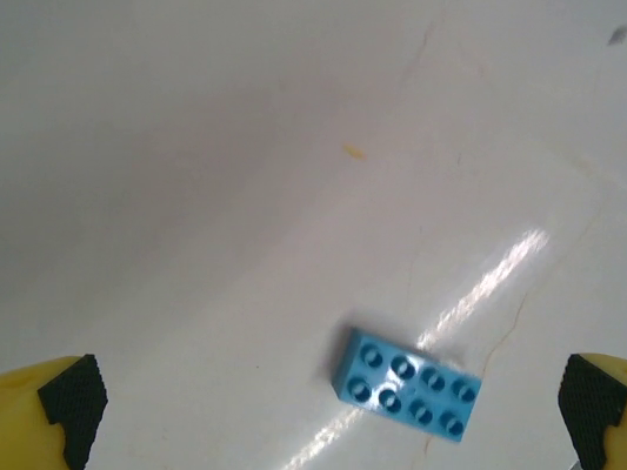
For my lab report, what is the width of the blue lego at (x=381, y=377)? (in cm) 3.1 centimeters
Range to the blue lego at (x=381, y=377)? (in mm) 214 millimeters
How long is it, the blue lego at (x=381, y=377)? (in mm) 67 millimeters
